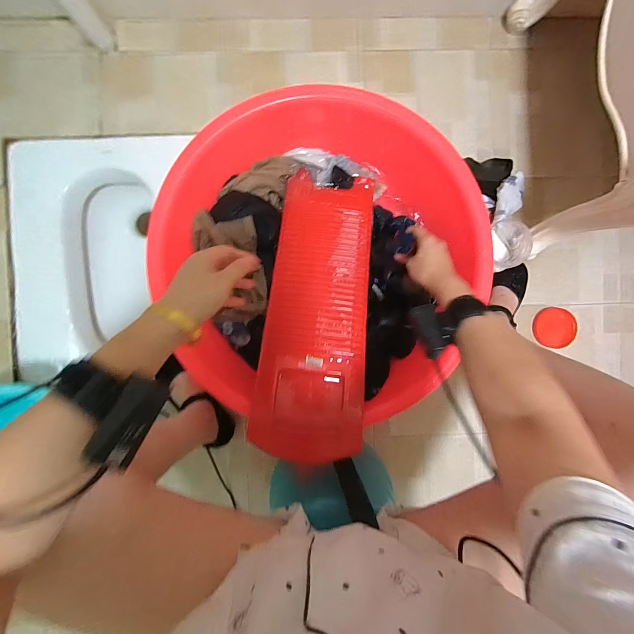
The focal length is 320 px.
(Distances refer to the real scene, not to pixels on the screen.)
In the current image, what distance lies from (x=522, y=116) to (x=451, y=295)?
61.8 centimetres

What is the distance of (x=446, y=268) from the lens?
1.485 ft

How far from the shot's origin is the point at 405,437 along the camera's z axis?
2.496ft

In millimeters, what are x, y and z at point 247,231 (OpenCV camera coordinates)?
(-135, -166, 622)

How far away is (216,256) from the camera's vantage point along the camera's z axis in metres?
0.331

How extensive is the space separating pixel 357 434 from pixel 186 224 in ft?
1.573

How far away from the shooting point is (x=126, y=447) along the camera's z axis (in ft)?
0.777

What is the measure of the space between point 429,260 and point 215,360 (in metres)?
0.414

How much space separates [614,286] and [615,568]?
2.721 ft

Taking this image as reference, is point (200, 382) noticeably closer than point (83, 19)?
Yes

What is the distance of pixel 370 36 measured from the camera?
0.723 metres

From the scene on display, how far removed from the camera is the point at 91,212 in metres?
0.851

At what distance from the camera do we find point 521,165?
2.506 ft

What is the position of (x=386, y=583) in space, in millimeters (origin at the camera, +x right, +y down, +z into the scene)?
(52, 198, 239)

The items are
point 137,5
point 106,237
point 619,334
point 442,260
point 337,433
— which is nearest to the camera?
point 442,260

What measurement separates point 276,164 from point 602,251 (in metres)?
0.780

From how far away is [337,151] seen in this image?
0.679 metres

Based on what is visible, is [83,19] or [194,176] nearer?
[194,176]

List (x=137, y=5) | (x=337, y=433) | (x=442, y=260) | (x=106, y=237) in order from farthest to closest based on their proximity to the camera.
1. (x=106, y=237)
2. (x=137, y=5)
3. (x=337, y=433)
4. (x=442, y=260)

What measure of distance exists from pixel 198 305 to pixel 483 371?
0.994 feet

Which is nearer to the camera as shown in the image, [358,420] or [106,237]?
[358,420]

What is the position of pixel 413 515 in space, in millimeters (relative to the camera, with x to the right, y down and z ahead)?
(145, 298, 483)

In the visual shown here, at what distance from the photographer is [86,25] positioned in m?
0.675
